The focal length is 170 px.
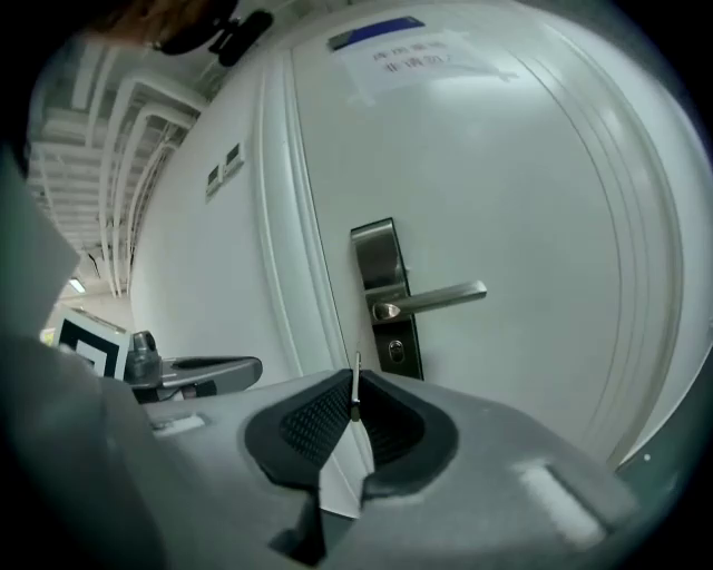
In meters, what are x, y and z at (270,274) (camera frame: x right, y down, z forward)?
(-0.167, -0.020, 0.299)

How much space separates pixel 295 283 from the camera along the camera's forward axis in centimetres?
29.0

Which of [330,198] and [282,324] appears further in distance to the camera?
[282,324]

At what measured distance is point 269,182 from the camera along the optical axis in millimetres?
288

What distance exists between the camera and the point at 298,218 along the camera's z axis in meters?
0.280

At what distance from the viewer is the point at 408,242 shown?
0.233 meters

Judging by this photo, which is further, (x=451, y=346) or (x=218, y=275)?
(x=218, y=275)

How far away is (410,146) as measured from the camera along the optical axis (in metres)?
0.213

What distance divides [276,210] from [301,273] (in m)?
0.133

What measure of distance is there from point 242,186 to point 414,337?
49.7 centimetres

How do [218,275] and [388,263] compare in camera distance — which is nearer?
[388,263]

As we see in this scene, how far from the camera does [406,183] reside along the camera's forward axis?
22.4 cm

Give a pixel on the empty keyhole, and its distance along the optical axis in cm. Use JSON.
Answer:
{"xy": [396, 352], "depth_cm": 24.5}

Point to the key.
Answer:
[354, 381]

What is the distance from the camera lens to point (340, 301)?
0.915ft

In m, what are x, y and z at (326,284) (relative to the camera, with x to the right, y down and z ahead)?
(-0.052, 0.000, 0.282)

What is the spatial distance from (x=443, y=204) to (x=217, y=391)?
0.339 metres

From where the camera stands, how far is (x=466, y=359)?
8.56 inches

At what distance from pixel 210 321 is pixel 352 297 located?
0.489 meters
